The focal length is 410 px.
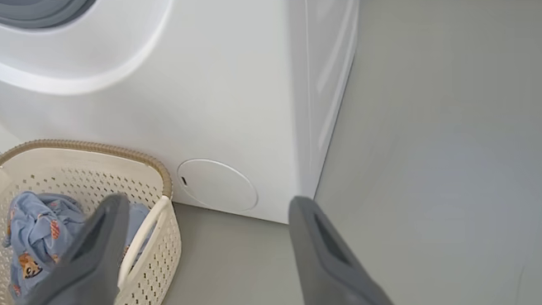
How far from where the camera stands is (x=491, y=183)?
0.580 meters

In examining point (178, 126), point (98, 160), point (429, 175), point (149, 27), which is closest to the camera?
point (149, 27)

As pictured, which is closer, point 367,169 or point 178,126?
point 178,126

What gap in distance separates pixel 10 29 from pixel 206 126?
0.258 metres

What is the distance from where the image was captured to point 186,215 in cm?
58.8

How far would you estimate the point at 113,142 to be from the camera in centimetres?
50.7

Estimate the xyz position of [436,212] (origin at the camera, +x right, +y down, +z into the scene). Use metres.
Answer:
(0.203, 0.074, 0.558)

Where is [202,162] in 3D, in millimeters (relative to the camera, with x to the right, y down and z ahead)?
(-81, 12, 483)

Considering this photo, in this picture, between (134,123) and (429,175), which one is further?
(429,175)

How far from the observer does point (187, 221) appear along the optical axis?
582 millimetres

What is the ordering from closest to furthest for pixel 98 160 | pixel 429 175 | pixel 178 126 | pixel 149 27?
pixel 149 27 < pixel 178 126 < pixel 98 160 < pixel 429 175

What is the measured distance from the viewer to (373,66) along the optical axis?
78.1 cm

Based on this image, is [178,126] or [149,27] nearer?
[149,27]

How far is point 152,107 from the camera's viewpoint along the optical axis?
0.436 metres

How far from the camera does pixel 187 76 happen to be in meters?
0.389

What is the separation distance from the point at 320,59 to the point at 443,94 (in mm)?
320

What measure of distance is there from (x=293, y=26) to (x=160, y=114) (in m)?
0.178

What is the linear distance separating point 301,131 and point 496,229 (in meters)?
0.273

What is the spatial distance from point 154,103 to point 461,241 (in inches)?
15.35

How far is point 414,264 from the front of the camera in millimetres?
514

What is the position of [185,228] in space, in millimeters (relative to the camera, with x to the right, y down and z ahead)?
(-120, 108, 576)

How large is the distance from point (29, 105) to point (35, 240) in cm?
18.0

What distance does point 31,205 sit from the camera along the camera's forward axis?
458 millimetres
